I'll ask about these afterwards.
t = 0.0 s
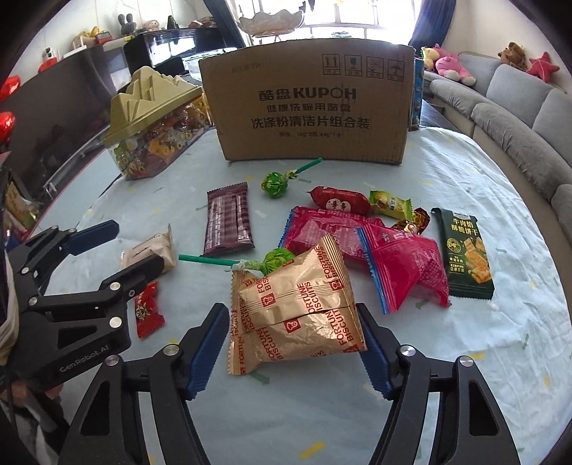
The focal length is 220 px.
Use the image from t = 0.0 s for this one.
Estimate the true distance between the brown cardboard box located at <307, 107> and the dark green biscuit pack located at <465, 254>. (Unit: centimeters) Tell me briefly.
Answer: The distance is about 20.5 centimeters.
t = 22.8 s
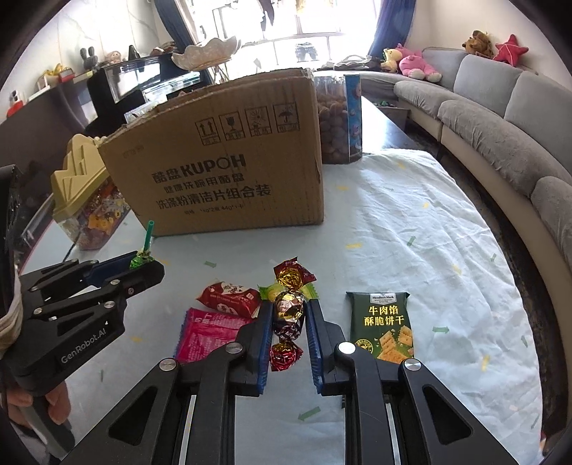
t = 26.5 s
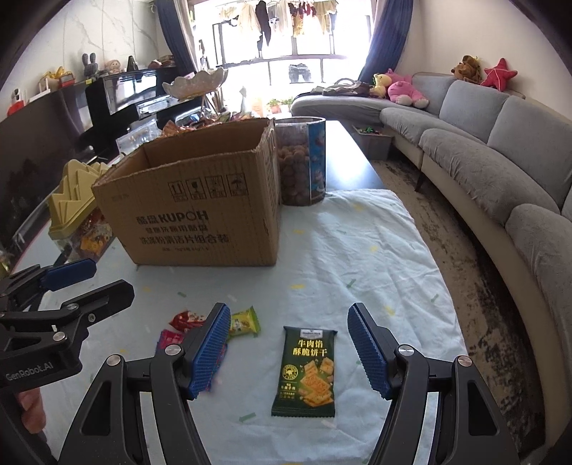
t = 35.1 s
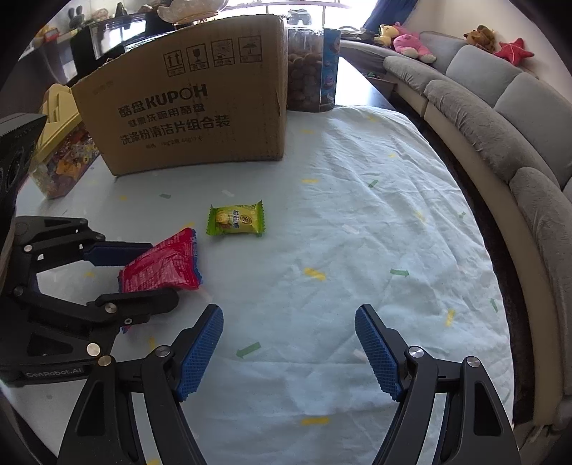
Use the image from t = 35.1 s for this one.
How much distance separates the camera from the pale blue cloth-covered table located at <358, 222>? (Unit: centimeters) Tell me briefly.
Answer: The depth is 17.2 centimeters.
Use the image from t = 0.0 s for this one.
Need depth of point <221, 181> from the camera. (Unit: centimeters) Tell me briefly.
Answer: It's roughly 25.1 centimeters from the lens.
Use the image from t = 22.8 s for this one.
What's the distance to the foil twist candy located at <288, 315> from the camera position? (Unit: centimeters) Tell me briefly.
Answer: The depth is 10.4 centimeters.
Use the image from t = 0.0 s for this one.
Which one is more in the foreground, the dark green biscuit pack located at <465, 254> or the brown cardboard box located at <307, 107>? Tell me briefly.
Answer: It looks like the dark green biscuit pack is nearer.
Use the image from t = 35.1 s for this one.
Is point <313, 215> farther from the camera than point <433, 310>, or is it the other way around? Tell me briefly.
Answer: That's point <313, 215>.
